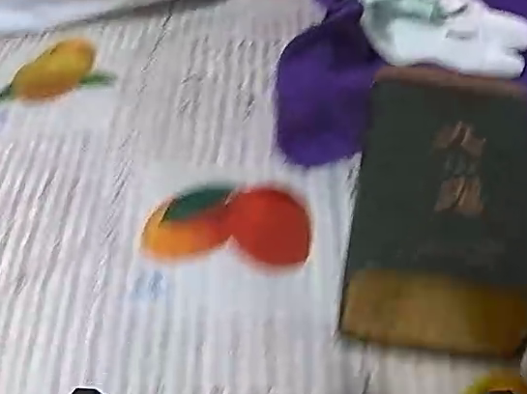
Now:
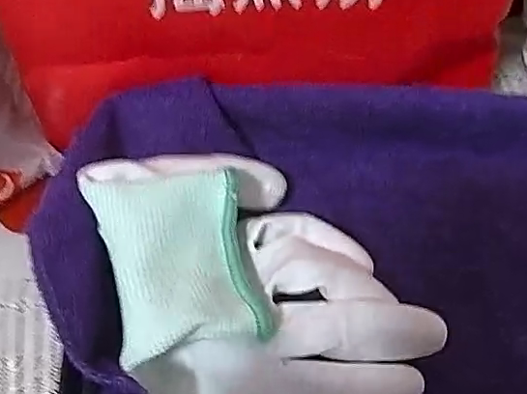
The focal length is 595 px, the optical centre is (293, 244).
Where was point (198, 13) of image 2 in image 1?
out of view
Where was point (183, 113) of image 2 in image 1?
out of view
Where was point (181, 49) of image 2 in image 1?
out of view
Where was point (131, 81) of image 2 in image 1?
out of view
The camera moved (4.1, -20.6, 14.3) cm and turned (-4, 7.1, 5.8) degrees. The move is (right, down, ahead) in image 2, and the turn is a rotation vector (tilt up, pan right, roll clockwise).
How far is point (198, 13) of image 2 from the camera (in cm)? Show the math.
In image 1: out of view, so can't triangulate
Depth by eye ≈ 22.6 cm
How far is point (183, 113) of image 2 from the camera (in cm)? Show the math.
In image 1: out of view, so can't triangulate
Depth by eye ≈ 24.9 cm
